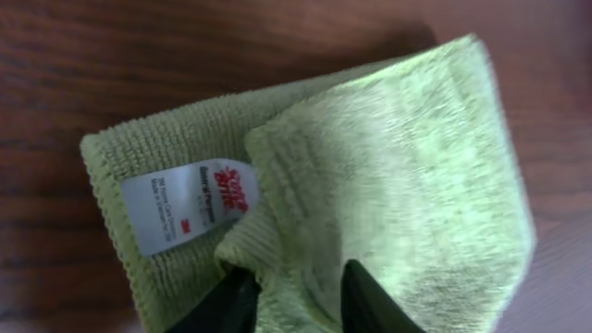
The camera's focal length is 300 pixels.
Is the white tag left or right of the robot hand? Tell me briefly.
Looks like left.
The cloth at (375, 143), left or right of the fingertips, and how much? Answer in a sentence.
That's 1.2 in right.
From the tips of the fingers, how far forward along the approach axis is the cloth? Tell me briefly.
1.4 in forward.
